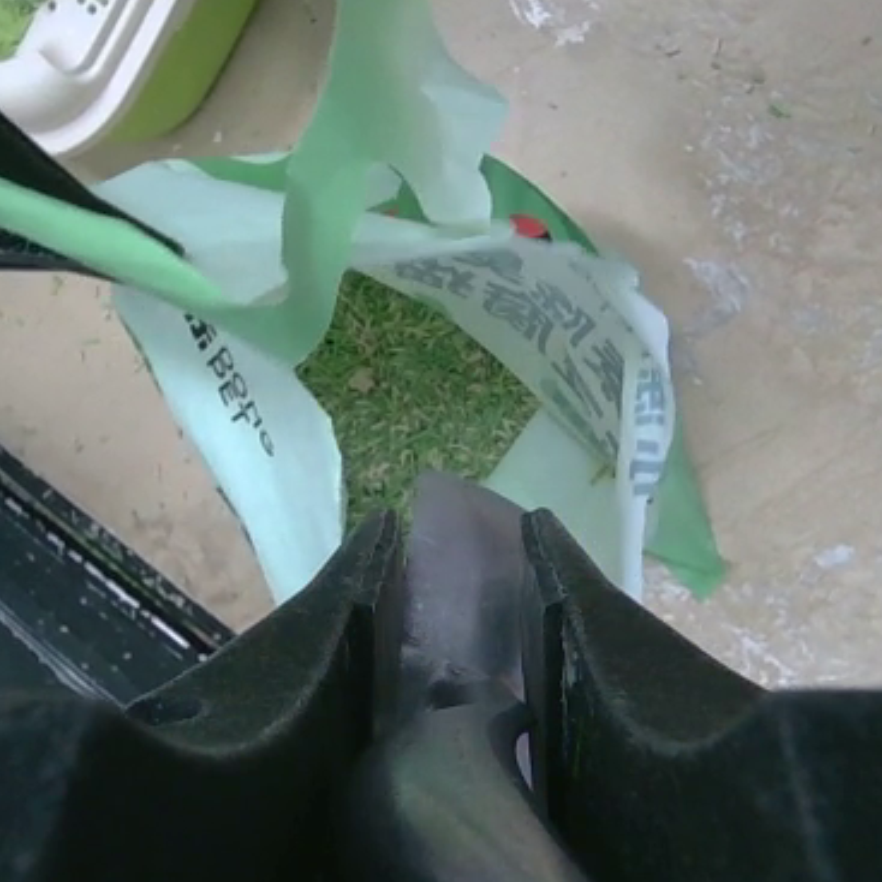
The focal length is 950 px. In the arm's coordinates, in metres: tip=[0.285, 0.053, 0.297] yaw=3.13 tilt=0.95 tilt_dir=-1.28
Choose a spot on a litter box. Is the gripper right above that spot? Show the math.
Litter box: at (128, 39)
Spot straight below the gripper: (721, 452)
Offset right in the picture ≈ -0.245 m
Offset up in the picture ≈ 0.188 m
Picture right, in the arm's axes = (cos(yaw), sin(yaw)) = (cos(3.13), sin(3.13)) = (-1.000, 0.012)
Picture up, in the arm's axes = (-sin(yaw), cos(yaw)) = (-0.012, -1.000)
Move = offset right * picture right + offset up * picture up = -0.245 * (-1.000, 0.012) + 0.188 * (-0.012, -1.000) = (0.243, -0.191) m
Target = tip + move = (0.285, 0.053) + (0.243, -0.191) = (0.528, -0.138) m
Length of the move = sqrt(0.243^2 + (-0.191)^2) = 0.309 m
Lined up (within 0.02 m)? 0.309 >= 0.02, so no
